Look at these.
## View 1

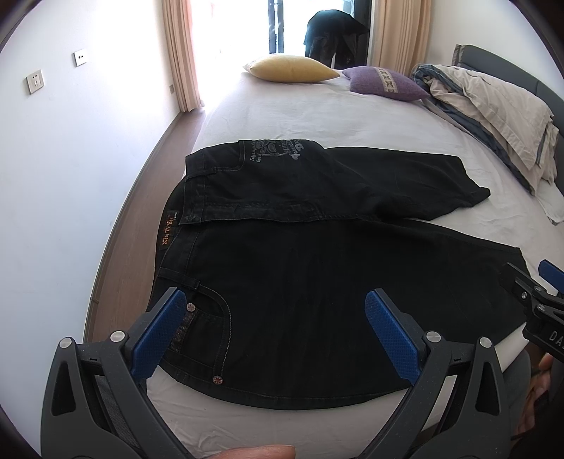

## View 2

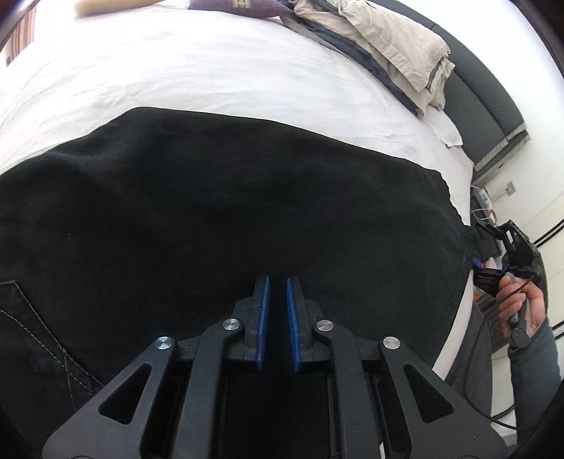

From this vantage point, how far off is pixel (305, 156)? 17.3 centimeters
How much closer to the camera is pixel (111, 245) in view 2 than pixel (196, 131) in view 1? 162.4 centimeters
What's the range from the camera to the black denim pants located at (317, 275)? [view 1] 25.9 centimeters
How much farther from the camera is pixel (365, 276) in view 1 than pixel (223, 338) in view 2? 20.1 centimeters
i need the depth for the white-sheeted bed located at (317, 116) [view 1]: 59.5 centimeters
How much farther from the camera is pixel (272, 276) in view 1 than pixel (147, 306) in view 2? 16.3 centimeters
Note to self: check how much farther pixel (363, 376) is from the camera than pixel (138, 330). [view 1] 11.9 centimeters
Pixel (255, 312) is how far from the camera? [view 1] 22.5 centimeters
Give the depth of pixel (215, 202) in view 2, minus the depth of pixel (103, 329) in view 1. -61.6 centimeters
